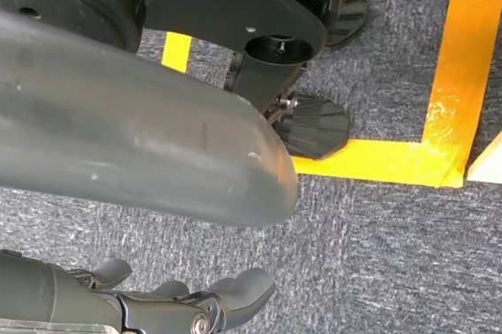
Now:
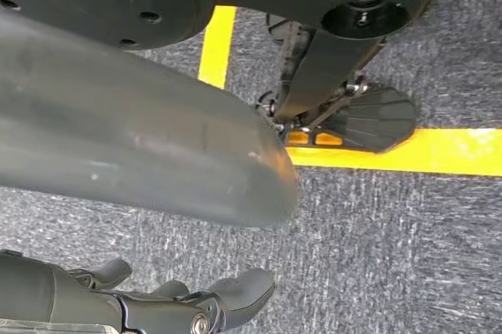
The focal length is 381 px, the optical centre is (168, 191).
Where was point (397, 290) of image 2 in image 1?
[328, 284]
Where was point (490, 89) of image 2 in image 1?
[412, 107]
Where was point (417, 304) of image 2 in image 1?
[344, 297]
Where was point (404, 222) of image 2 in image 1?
[336, 223]
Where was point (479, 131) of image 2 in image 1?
[401, 144]
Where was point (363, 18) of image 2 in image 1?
[282, 47]
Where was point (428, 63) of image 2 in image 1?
[362, 80]
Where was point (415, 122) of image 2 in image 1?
[348, 133]
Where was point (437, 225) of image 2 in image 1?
[363, 226]
